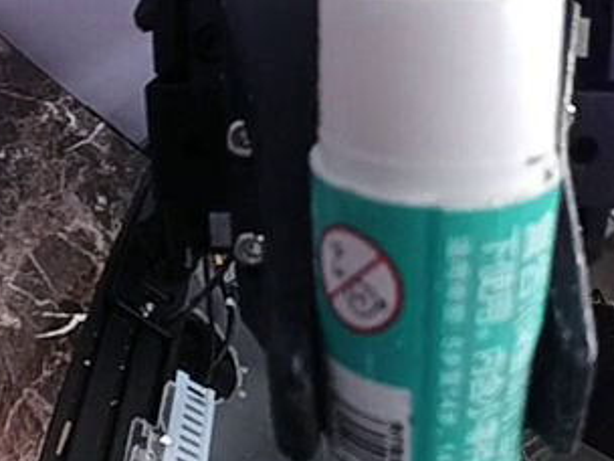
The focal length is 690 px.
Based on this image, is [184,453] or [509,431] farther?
[184,453]

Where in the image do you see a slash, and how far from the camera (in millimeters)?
[360,278], 59 millimeters

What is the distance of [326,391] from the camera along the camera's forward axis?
69 mm

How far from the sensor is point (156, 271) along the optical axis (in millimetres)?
617

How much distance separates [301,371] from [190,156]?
0.088 metres

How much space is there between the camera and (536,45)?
50mm

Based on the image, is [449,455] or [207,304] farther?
[207,304]

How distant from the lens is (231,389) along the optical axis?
60.0 cm

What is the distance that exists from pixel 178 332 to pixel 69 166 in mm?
191

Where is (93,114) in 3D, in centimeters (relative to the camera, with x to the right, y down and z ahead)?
(-23.4, -12.3, 72.8)

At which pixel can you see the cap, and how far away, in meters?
(431,15), 0.049 meters

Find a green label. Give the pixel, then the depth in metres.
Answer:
(451, 358), 0.059 metres

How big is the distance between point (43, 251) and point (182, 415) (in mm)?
172

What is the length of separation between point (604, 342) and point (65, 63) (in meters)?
3.295

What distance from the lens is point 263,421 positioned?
1.972 feet

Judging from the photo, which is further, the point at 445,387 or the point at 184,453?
the point at 184,453

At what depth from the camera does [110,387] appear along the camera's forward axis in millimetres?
501

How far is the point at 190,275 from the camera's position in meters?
0.653

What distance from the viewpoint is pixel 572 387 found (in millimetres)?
67

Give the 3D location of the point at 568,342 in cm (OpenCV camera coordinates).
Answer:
(2.6, 1.2, 6.6)
